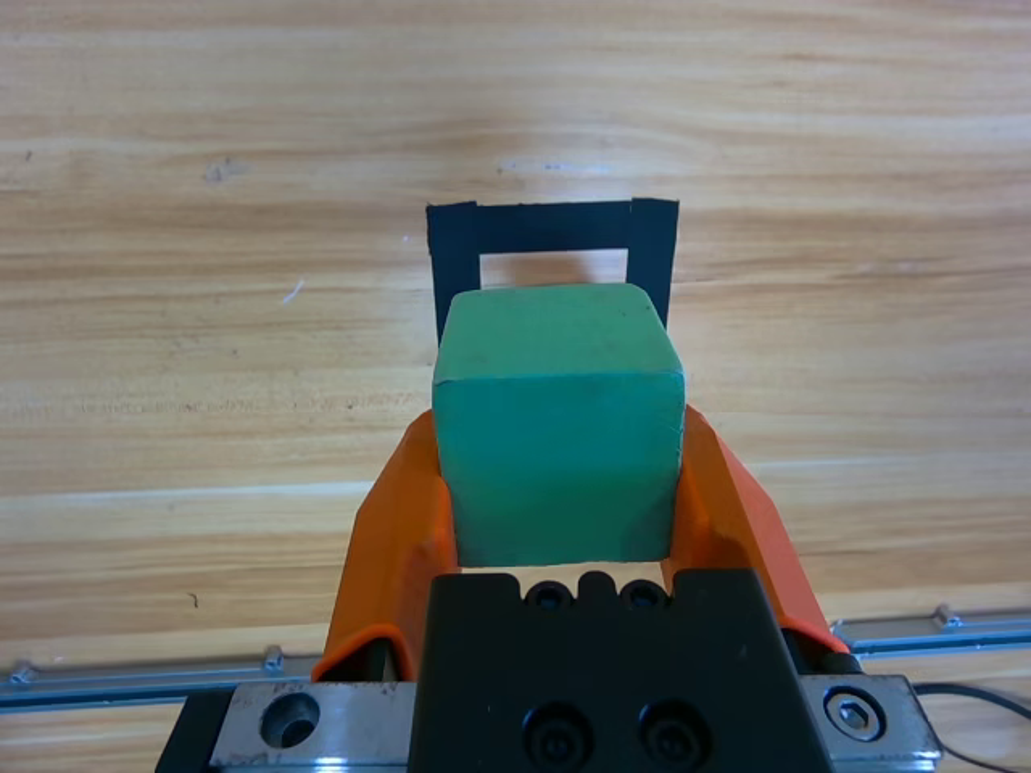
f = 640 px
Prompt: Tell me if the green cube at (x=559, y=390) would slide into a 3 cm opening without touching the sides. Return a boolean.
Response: False

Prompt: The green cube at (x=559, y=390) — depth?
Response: I'd say 4.2 in.

